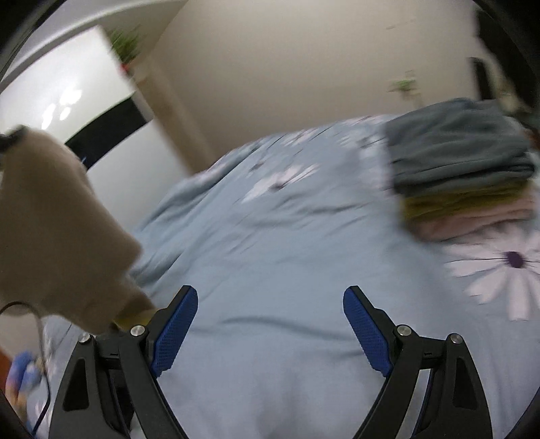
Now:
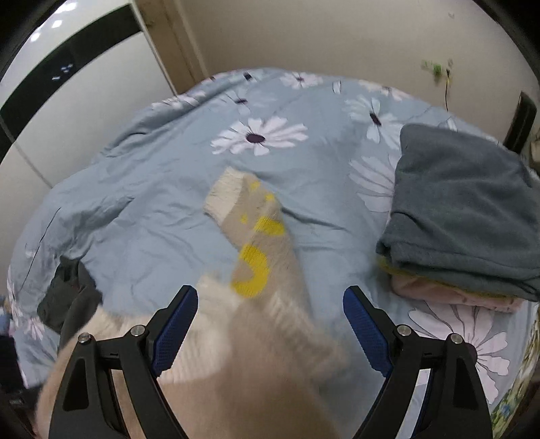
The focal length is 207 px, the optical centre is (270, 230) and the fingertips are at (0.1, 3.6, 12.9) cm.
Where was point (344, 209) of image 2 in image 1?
[363, 195]
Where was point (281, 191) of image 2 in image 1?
[313, 199]
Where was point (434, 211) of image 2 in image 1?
[416, 151]
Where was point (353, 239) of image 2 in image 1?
[378, 207]
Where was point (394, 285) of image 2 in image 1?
[423, 235]
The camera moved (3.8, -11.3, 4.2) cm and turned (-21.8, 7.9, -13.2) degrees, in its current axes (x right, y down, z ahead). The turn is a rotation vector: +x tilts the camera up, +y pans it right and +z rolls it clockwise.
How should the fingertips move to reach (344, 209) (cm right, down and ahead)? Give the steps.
Same point in image 1: (363, 195)
Lens distortion: small
With the camera's turn undone = (363, 195) rotated by (21.8, -7.9, 13.2) degrees = (355, 132)
Shift in y = 132 - 209 = -77 px
Pixels from centre = 132 - 230 = -98 px
Depth = (focal length · move down - pixels from centre · move ahead) / shift = (207 · (-11.3) - (-98) · 4.2) / (-77) = (-2339.1 - (-411.6)) / (-77) = -1927.5 / (-77) = 25.0 cm
Right of the camera ≈ 9.4 cm
Down from the camera ≈ -2.6 cm
From the fingertips = (right, down, depth) - fingertips = (9.4, -2.6, 25.0) - (0.1, 3.6, 12.9) = (9.3, -6.2, 12.1) cm
If I closed now, would that point be between the fingertips? no
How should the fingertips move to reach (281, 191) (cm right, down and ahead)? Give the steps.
Same point in image 1: (313, 199)
Lens distortion: small
With the camera's turn undone = (313, 199) rotated by (21.8, -7.9, 13.2) degrees = (304, 121)
Shift in y = 121 - 191 = -70 px
Pixels from centre = 121 - 230 = -109 px
Depth = (focal length · move down - pixels from centre · move ahead) / shift = (207 · (-11.3) - (-109) · 4.2) / (-70) = (-2339.1 - (-457.8)) / (-70) = -1881.3 / (-70) = 26.9 cm
Right of the camera = (x - centre x) · depth / focal length = (281 - 270) · 26.9 / 207 = 1.4 cm
Down from the camera = (y - centre y) · depth / focal length = (191 - 230) · 26.9 / 207 = -5.1 cm
From the fingertips = (right, down, depth) - fingertips = (1.4, -5.1, 26.9) - (0.1, 3.6, 12.9) = (1.3, -8.7, 14.0) cm
If I closed now, would that point be between the fingertips? no
